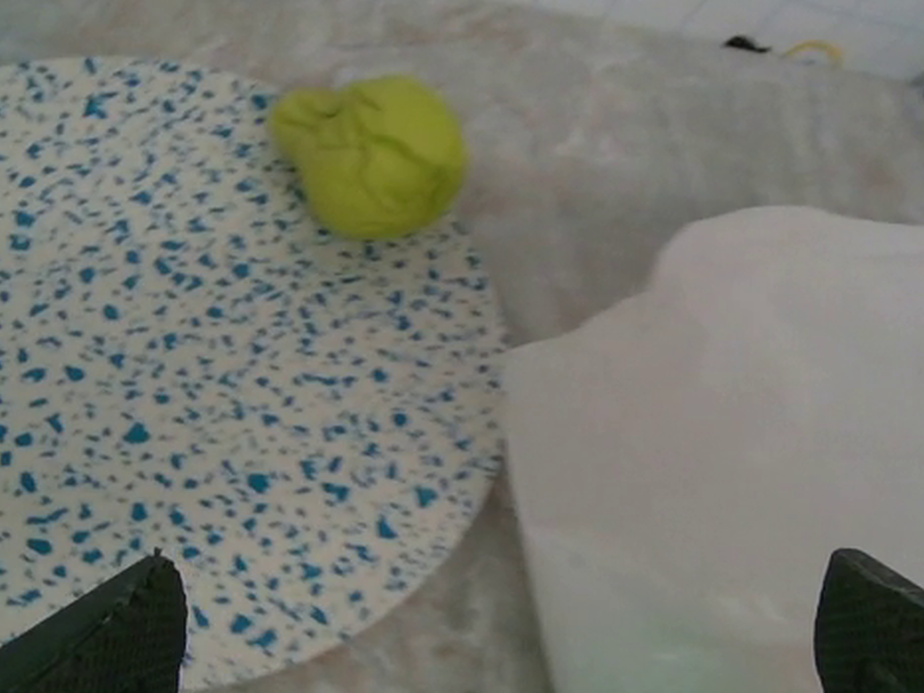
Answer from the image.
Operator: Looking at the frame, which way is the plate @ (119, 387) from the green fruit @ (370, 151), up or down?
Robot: Down
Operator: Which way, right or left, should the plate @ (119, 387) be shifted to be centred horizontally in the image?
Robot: Right
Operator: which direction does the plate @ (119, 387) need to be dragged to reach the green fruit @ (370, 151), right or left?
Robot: Right
